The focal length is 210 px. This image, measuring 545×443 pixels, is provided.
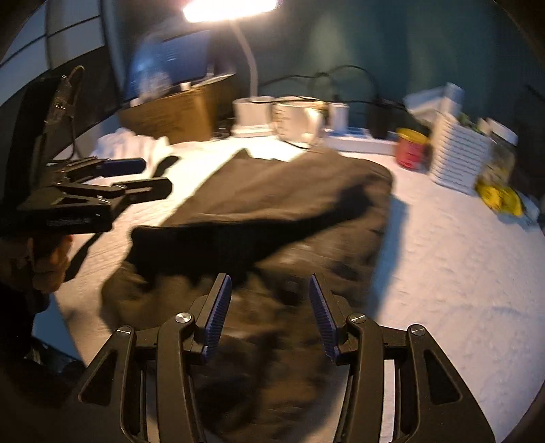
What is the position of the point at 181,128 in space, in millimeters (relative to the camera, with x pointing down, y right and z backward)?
(-214, -204, -414)

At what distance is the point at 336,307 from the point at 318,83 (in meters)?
0.425

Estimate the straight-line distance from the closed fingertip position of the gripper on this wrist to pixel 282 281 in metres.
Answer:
0.026

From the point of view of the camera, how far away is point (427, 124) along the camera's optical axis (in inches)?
10.59

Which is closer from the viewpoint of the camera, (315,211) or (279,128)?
(315,211)

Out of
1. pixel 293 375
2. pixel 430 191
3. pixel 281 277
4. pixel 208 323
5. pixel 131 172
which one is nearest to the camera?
pixel 208 323

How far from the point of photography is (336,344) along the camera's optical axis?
6.7cm

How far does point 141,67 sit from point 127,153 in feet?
0.708

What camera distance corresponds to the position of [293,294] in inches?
5.79

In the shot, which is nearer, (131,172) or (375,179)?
(131,172)

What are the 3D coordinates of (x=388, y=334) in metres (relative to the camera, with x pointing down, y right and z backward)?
(0.046, 0.048, -0.067)

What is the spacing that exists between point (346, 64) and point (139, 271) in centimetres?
44.4

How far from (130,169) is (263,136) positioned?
12.15 inches

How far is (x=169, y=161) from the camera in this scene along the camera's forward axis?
1.234 feet

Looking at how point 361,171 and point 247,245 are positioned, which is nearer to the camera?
point 247,245

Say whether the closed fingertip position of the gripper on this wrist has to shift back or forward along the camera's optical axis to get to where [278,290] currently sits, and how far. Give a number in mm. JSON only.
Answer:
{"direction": "forward", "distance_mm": 22}

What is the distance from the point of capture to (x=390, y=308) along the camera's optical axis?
155mm

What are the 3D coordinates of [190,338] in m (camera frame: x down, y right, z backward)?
(0.045, -0.031, -0.068)

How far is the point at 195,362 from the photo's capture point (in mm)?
62

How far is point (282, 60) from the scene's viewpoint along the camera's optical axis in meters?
0.348

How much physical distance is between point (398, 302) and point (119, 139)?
0.568 metres

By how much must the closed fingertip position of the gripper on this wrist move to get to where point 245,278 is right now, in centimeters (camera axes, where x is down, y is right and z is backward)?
(0.9, -2.1, -3.6)

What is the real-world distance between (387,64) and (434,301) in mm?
372

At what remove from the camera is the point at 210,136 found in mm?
437

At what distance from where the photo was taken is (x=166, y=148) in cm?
37.0

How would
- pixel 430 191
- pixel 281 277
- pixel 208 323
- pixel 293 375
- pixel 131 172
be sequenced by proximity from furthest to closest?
pixel 430 191
pixel 131 172
pixel 281 277
pixel 293 375
pixel 208 323

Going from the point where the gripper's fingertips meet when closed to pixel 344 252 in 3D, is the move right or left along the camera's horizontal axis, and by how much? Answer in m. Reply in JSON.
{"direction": "right", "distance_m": 0.059}
